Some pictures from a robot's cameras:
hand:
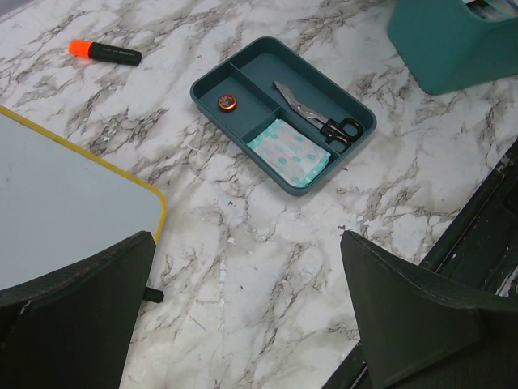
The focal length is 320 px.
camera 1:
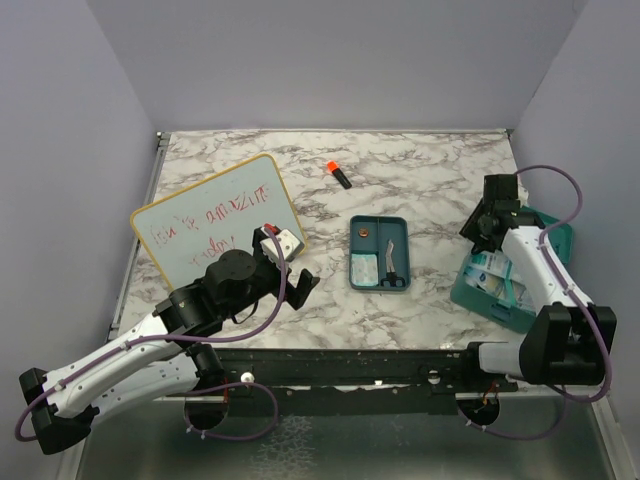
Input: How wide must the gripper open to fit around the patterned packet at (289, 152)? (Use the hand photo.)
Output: about 6.1 centimeters
